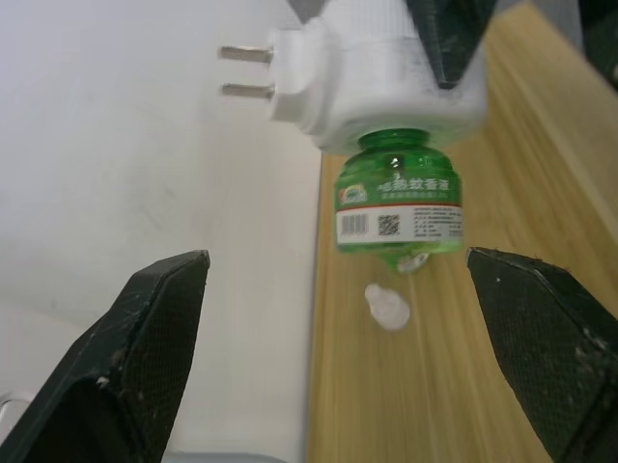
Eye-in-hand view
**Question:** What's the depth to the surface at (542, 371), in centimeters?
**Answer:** 7.2 centimeters

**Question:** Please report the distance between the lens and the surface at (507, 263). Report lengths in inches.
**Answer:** 3.4 inches

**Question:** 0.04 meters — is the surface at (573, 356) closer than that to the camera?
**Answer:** no

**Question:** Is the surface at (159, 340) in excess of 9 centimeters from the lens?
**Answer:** no

